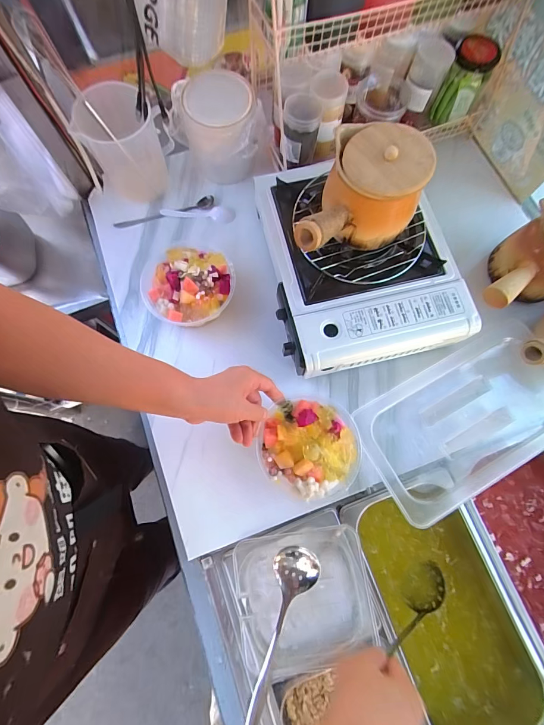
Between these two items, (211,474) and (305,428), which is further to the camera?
(211,474)

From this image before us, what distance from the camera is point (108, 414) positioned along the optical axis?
1365mm

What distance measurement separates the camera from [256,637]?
0.439 metres

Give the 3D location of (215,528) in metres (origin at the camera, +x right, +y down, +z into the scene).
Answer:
(-0.081, 0.236, 0.477)

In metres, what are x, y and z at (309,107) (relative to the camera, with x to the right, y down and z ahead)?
(0.060, -0.408, 0.534)

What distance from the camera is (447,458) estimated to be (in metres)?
0.490

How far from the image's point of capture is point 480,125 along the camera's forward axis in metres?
0.670

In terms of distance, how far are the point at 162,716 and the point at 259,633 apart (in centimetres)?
115.9

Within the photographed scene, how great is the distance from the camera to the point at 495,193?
664mm

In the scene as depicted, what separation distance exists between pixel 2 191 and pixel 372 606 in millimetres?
752

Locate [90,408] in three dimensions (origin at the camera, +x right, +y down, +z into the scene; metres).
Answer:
(-0.734, 0.184, 1.349)

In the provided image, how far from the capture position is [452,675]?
46.0 cm

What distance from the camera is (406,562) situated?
0.493 metres

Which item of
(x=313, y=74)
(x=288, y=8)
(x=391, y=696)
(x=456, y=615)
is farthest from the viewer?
(x=313, y=74)

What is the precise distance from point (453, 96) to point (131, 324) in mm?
713

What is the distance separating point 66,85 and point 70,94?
11 mm

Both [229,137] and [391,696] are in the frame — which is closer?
[391,696]

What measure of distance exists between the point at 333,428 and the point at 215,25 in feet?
1.711

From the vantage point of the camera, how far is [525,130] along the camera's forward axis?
1.944 ft

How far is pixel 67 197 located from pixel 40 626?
2.012 ft

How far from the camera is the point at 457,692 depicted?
0.453 m

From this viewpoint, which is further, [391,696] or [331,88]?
[331,88]

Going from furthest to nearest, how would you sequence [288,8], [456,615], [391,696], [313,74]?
[313,74] → [456,615] → [288,8] → [391,696]
